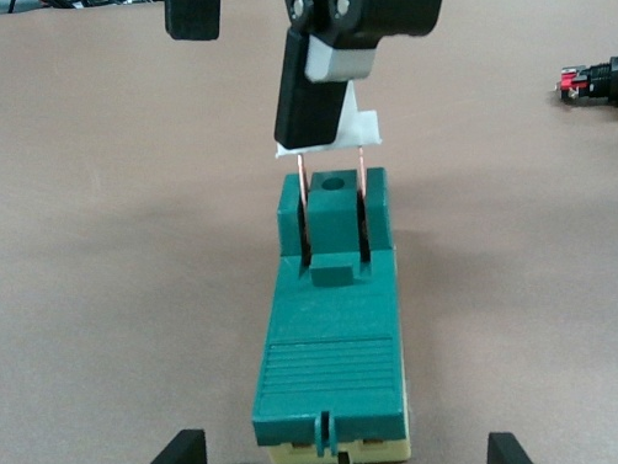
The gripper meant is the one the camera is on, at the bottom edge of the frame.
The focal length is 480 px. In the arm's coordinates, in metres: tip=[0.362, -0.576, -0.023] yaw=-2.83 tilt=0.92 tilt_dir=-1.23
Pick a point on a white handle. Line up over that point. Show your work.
White handle: at (356, 129)
Spot straight below the gripper: (346, 458)
Offset right in the picture ≈ 0.007 m
Offset up in the picture ≈ 0.094 m
Picture right, in the arm's axes = (cos(yaw), sin(yaw)) = (cos(-2.83), sin(-2.83)) = (-0.952, -0.307)
Picture up, in the arm's axes = (-sin(yaw), cos(yaw)) = (0.307, -0.952)
Move = offset right × picture right + offset up × picture up = 0.007 × (-0.952, -0.307) + 0.094 × (0.307, -0.952) = (0.022, -0.092) m
New position = tip + move = (0.362, -0.576) + (0.022, -0.092) = (0.384, -0.668) m
Length of the move = √(0.022² + (-0.092)²) = 0.095 m
Lined up to begin with (within 0.02 m)? 0.095 ≥ 0.02, so no
